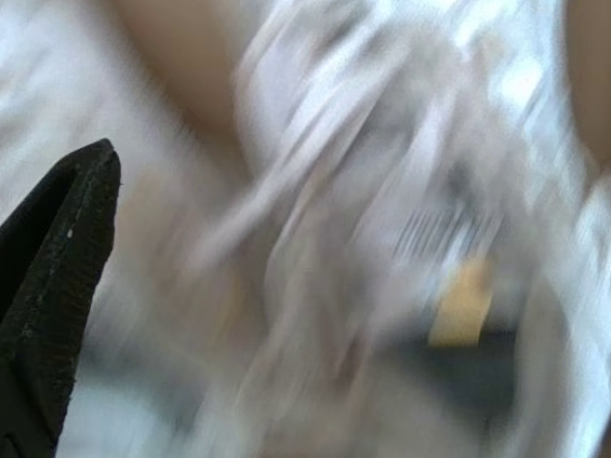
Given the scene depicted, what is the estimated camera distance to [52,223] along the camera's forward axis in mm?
100

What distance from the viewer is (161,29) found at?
21.3 cm

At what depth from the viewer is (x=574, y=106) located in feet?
0.830

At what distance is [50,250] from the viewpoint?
94 millimetres

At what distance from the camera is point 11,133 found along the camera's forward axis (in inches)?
7.52

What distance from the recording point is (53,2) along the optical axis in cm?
19.8

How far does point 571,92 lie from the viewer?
0.252m

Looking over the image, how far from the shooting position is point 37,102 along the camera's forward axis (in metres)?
0.192
